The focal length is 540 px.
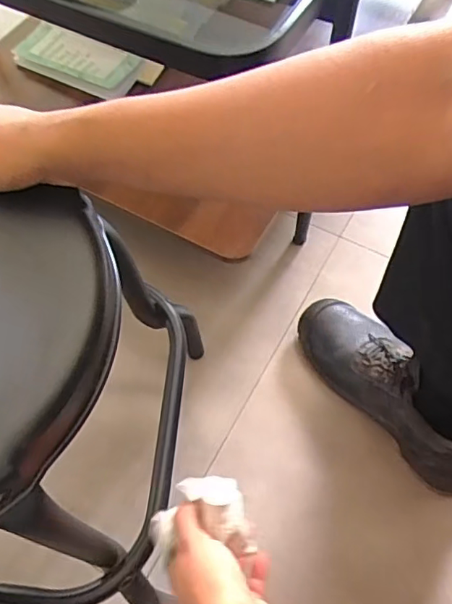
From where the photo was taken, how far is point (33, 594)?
0.48 meters

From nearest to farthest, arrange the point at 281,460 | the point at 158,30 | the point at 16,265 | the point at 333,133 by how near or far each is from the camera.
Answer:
the point at 333,133, the point at 16,265, the point at 158,30, the point at 281,460

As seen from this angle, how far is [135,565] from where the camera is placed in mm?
492

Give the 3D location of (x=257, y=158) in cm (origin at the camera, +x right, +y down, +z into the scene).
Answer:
(1.9, -9.0, 33.5)

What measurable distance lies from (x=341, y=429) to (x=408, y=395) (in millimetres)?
146

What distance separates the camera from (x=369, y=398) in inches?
27.28

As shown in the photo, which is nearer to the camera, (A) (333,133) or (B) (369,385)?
(A) (333,133)

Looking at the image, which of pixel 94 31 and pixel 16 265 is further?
pixel 94 31

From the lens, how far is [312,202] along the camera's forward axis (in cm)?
34.7

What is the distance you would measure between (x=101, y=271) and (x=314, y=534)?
0.49 m

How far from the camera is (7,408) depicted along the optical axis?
0.31 m

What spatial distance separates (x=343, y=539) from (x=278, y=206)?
19.86 inches

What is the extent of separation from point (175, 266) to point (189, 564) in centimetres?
49.8

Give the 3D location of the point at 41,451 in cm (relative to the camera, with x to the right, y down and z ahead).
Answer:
(-11.0, 8.9, 32.0)

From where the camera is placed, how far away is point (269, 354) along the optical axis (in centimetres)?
81.0

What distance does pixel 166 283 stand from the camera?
32.39 inches

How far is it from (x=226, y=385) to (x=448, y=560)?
34.6cm

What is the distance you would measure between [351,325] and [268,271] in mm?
174

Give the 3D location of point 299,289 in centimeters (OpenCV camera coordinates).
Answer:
(11.7, -2.1, 87.0)

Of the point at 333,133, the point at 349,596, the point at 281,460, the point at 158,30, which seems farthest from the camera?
the point at 281,460

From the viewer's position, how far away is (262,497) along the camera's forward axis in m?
0.71

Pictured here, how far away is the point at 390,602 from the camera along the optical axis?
65.4cm

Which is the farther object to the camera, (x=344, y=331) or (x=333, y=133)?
(x=344, y=331)
